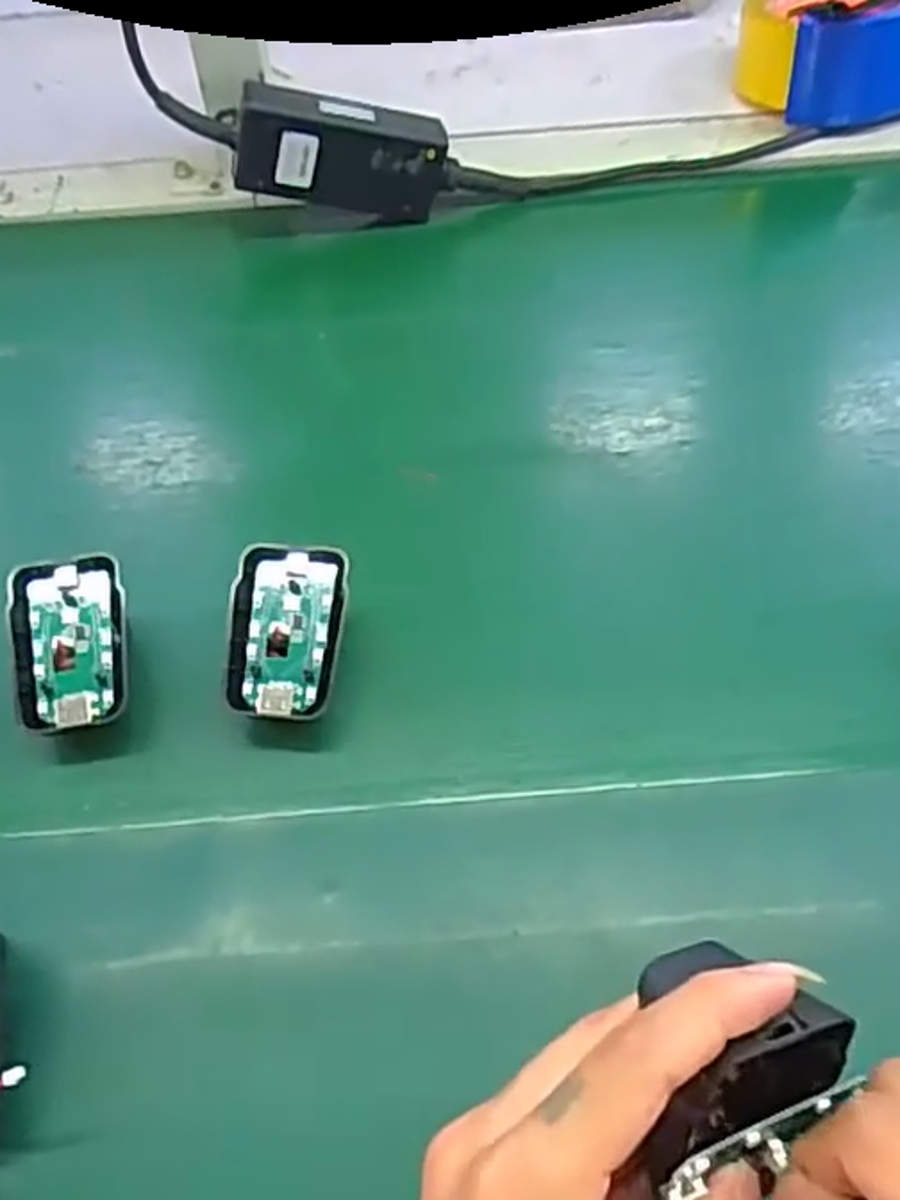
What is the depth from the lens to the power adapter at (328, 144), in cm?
56.8
